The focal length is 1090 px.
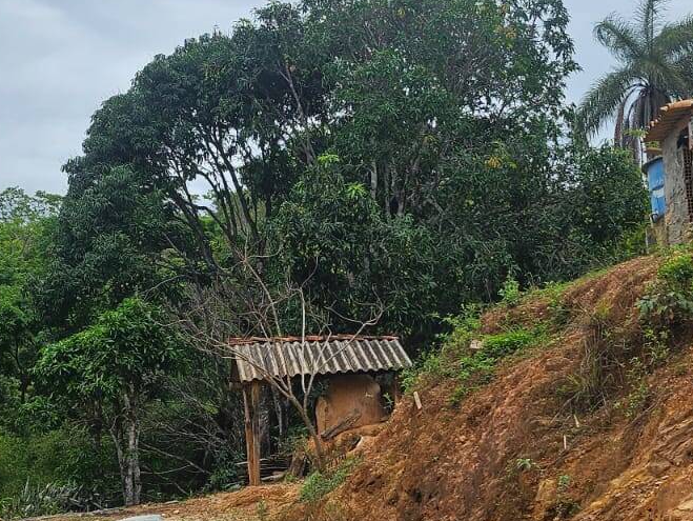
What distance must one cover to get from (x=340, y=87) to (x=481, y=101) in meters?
3.12

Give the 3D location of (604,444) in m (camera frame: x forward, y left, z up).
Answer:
(9.52, -2.26, -1.62)

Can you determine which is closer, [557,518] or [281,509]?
[557,518]

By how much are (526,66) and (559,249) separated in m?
4.13

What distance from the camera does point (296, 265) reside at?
2105 cm

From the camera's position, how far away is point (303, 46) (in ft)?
80.7

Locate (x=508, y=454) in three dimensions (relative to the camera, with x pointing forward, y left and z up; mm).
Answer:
(10463, -1561, -1869)

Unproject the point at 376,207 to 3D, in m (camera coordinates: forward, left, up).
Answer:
(21.13, -0.59, 1.00)

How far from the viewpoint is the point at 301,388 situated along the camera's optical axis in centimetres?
1861

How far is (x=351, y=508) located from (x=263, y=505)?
3705mm

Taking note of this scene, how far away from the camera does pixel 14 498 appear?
22424 millimetres

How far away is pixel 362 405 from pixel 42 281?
31.4 ft

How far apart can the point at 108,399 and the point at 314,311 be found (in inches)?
169

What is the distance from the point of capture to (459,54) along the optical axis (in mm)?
23445

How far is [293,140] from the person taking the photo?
25.0 m

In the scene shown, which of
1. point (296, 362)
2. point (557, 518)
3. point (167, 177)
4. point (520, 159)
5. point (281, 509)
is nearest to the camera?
point (557, 518)

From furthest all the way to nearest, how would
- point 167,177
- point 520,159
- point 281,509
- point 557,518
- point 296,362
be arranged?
1. point 167,177
2. point 520,159
3. point 296,362
4. point 281,509
5. point 557,518

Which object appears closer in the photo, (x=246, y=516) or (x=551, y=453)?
(x=551, y=453)

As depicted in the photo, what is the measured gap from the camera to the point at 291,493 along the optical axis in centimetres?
1612

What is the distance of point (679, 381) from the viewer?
29.8ft

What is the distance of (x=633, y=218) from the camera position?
22308 mm

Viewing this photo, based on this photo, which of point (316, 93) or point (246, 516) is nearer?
point (246, 516)

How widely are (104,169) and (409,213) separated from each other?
7.76m
